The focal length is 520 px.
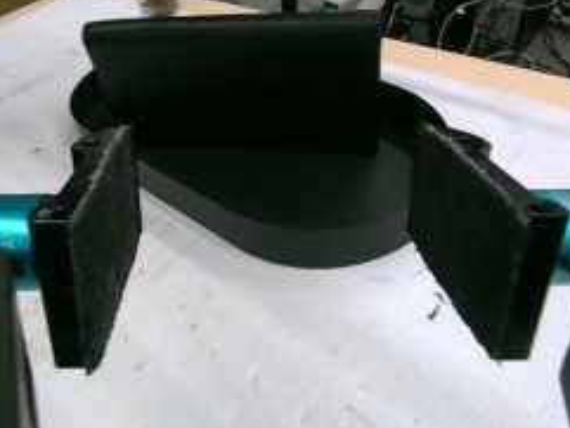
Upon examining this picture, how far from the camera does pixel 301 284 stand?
0.272 meters

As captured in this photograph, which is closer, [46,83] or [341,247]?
[341,247]

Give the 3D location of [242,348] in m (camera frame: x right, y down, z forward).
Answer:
(-0.021, 0.064, 0.246)

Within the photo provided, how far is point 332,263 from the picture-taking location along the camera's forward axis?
10.81 inches

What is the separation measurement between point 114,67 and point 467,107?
0.810ft

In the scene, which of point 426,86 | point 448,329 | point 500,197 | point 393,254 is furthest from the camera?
point 426,86

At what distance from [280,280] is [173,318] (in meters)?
0.059

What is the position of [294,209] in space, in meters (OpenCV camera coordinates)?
(0.005, -0.003, 0.313)

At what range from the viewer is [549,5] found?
66.32 inches

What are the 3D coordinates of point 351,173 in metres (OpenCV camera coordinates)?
(0.041, -0.026, 0.331)

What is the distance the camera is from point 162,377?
9.37 inches

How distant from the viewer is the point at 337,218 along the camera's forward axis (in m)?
0.304

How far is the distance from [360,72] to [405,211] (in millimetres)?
89

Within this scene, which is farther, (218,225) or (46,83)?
(46,83)

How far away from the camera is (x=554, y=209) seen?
0.076 m

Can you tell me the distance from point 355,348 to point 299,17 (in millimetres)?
182

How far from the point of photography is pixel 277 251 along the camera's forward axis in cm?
27.6

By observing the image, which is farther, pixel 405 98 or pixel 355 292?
pixel 405 98

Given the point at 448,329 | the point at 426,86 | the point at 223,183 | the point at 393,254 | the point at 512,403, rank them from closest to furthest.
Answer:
the point at 512,403 < the point at 448,329 < the point at 393,254 < the point at 223,183 < the point at 426,86

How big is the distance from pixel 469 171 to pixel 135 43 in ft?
0.896

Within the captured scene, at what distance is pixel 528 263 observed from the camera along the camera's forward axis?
7.7 centimetres

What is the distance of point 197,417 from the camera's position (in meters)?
0.223

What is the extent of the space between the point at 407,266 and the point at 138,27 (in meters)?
0.212
